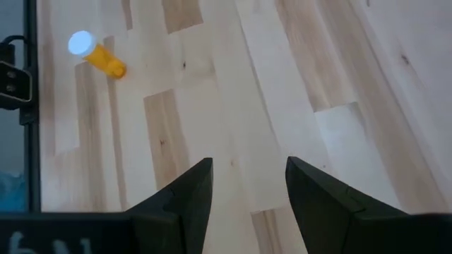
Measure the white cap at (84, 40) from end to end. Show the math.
True size ≈ 2.6 cm
Edges: (72, 53), (91, 34)
Apparent size = √((91 − 72)² + (53 − 34)²) = 27 px
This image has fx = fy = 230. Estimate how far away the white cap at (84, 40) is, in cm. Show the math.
Depth = focal length × true size ÷ apparent size = 230 × 2.6 ÷ 27 = 22.1 cm
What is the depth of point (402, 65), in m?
0.226
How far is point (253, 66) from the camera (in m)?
0.253
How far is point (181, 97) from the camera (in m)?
0.259
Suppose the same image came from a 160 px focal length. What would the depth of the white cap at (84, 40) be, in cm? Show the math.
Depth = focal length × true size ÷ apparent size = 160 × 2.6 ÷ 27 = 15.4 cm
